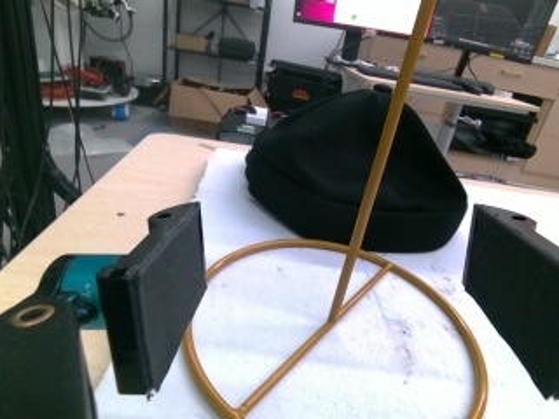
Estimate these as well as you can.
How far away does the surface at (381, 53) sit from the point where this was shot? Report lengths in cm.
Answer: 248.7 cm
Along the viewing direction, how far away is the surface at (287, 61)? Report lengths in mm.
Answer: 2852 mm
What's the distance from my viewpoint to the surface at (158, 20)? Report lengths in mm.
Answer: 3003 mm
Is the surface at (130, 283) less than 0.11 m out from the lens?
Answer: yes
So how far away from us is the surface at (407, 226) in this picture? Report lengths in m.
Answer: 0.278 m
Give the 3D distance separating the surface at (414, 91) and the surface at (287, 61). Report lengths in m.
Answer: 1.625 m
